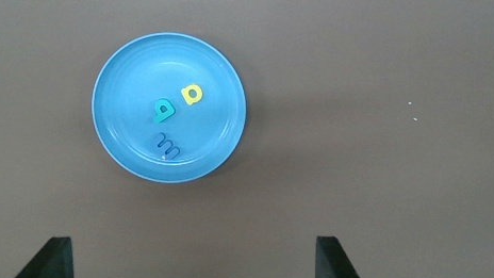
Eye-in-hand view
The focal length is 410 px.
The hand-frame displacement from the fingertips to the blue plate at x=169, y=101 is 5.9 centimeters left, 1.3 centimeters up and 38.5 centimeters forward.
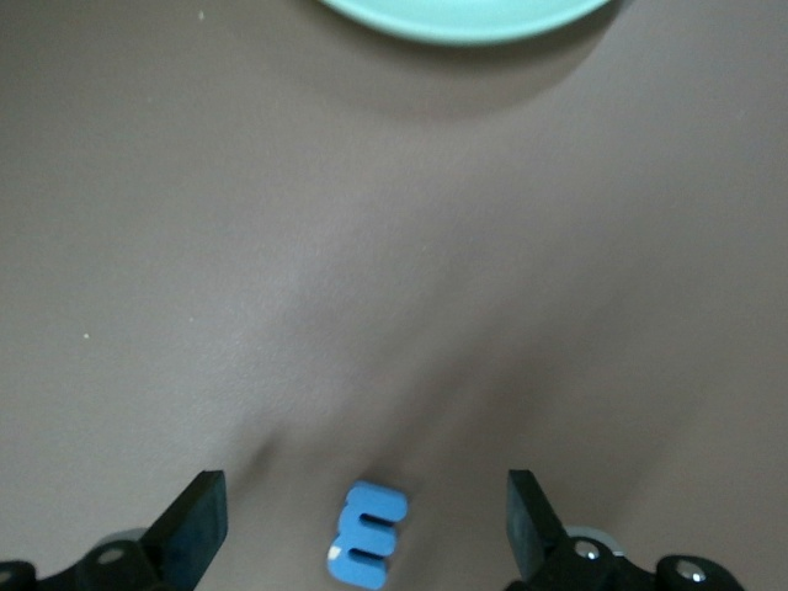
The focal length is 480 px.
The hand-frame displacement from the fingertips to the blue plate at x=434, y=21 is 2.5 centimeters right, 17.2 centimeters up and 4.2 centimeters forward.
